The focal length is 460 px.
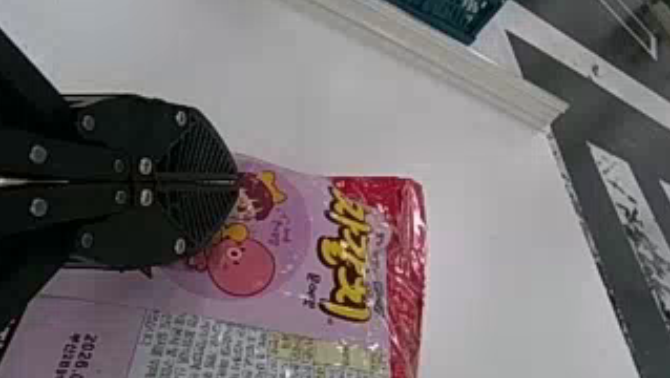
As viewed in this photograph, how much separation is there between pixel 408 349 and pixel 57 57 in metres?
0.260

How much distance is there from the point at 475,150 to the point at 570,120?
2.491 m

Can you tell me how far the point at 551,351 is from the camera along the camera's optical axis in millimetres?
341

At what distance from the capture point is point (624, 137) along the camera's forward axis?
2890 mm

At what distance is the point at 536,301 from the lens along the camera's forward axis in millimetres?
367

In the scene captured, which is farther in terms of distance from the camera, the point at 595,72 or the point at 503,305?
the point at 595,72

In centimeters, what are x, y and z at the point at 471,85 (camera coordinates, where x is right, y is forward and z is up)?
(15.8, 51.1, 12.0)

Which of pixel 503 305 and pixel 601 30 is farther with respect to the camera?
pixel 601 30

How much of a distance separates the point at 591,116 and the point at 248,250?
3138mm

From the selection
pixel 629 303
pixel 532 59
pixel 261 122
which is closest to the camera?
pixel 261 122

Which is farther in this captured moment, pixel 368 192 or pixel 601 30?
pixel 601 30

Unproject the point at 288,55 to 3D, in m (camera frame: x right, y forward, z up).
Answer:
(-0.038, 0.388, 0.113)

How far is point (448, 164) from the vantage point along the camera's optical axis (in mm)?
413

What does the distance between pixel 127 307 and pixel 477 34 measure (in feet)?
1.935

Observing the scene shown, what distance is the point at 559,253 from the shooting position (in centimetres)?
42.1

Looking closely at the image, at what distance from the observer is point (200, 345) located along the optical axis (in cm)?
16.6

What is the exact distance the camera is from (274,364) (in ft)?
0.571

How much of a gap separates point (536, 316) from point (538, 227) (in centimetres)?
10.3

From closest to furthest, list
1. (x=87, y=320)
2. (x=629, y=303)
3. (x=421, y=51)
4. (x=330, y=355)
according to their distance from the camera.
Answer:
(x=87, y=320) < (x=330, y=355) < (x=421, y=51) < (x=629, y=303)

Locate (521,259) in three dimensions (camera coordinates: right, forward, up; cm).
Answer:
(16.5, 38.9, -6.2)

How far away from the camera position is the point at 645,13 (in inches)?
236.00

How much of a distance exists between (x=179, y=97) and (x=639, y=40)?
6.017m

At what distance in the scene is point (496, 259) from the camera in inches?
14.67
